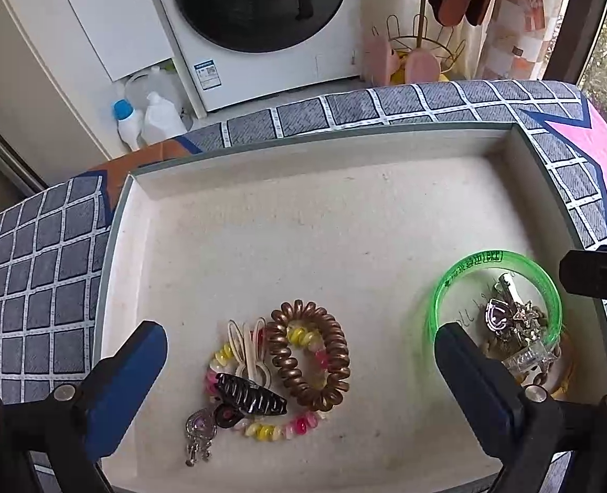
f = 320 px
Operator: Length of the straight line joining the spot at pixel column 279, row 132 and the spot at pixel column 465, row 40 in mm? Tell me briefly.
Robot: 997 mm
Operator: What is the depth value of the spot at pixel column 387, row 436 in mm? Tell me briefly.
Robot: Somewhere near 145 mm.
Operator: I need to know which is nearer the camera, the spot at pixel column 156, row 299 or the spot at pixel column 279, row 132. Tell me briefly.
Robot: Going with the spot at pixel column 156, row 299.
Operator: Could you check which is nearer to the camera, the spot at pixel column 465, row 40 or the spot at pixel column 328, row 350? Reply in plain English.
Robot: The spot at pixel column 328, row 350, by the look of it.
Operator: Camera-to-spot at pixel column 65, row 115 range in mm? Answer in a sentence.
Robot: The camera is 612 mm from the spot at pixel column 65, row 115.
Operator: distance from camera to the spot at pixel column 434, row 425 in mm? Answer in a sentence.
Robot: I'd estimate 144 mm.
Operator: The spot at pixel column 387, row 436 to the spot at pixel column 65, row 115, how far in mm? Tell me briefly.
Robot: Roughly 910 mm.
